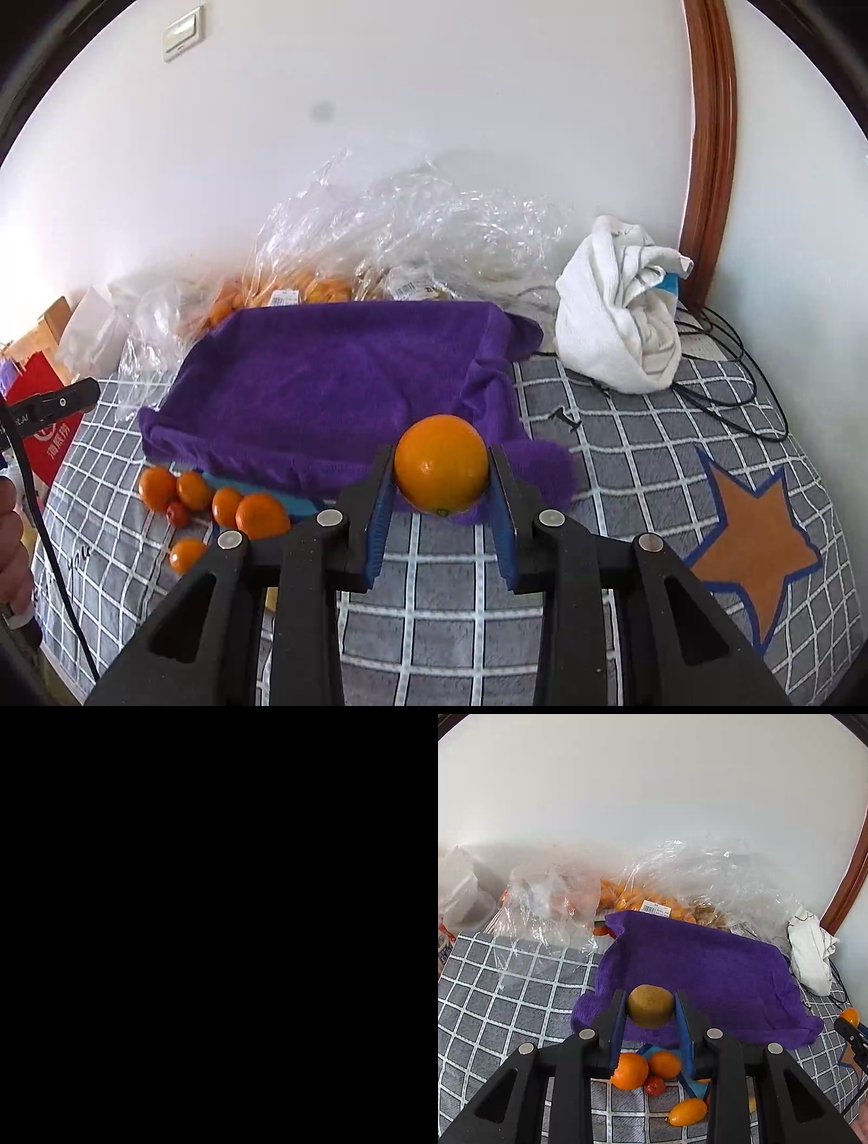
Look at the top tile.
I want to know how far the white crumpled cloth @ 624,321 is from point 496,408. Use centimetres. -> 13.7 cm.
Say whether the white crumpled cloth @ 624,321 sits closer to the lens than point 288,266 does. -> Yep.
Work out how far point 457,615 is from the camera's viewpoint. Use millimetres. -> 161 mm.
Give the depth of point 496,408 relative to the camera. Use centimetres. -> 24.3 cm.
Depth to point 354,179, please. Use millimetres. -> 401 mm.
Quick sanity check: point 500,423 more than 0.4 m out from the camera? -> Nope.
